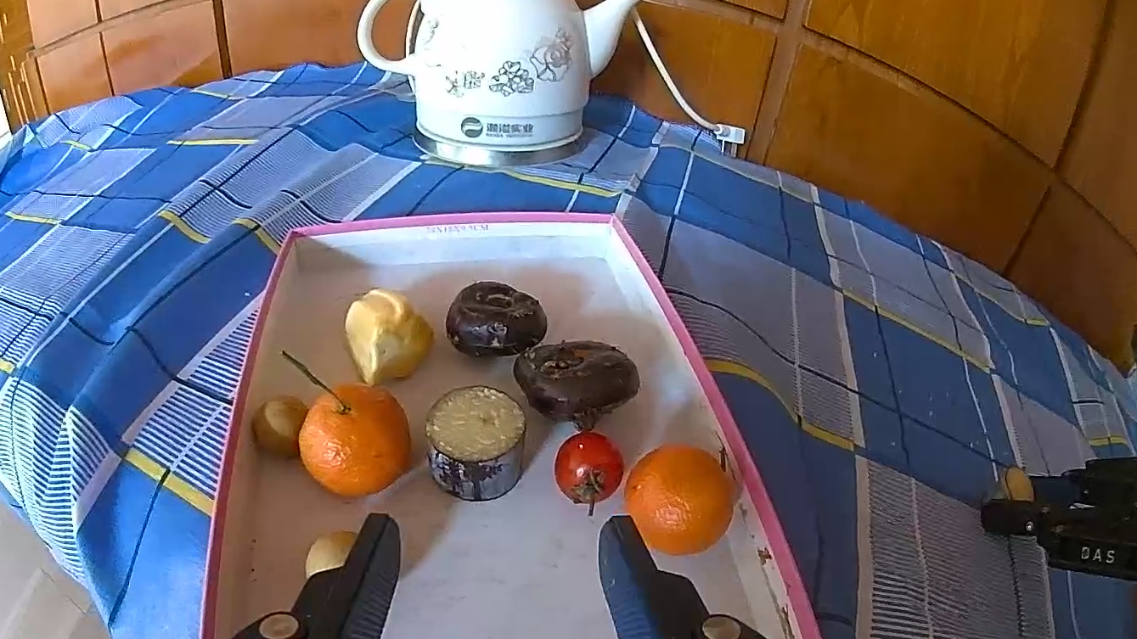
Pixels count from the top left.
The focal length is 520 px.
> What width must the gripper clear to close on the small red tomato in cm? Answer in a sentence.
To fit around the small red tomato, the fingers should spread 2.6 cm.
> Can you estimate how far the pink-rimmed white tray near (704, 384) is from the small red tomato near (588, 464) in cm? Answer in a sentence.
The actual distance between the small red tomato and the pink-rimmed white tray is close to 6.4 cm.
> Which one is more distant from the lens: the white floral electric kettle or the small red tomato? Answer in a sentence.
Of the white floral electric kettle and the small red tomato, the one sitting further away is the white floral electric kettle.
